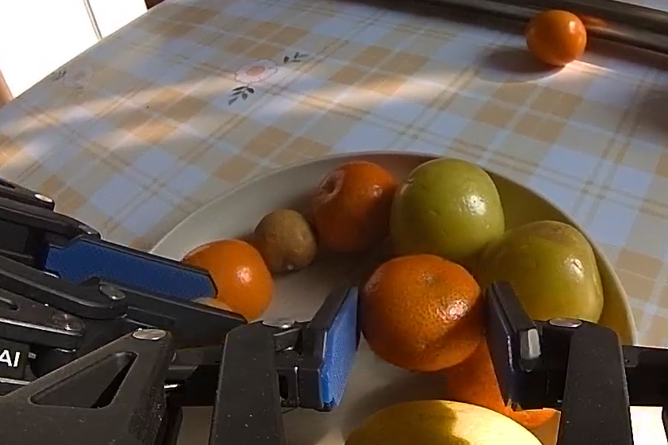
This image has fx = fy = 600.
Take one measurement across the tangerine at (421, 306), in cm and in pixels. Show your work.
True size ≈ 3.0 cm
Endpoints: (421, 255), (421, 371)
Size in the image = 371 - 255 = 116 px
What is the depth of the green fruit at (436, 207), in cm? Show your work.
True size ≈ 4.2 cm
Endpoints: (392, 201), (503, 218)
Size in the image = √((503 - 392)² + (218 - 201)²) = 112 px
Depth = focal length · true size / size in the image = 600 · 4.2 / 112 = 22.5 cm
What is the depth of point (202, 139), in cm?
33.9
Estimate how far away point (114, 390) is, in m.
0.076
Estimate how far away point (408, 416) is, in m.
0.138
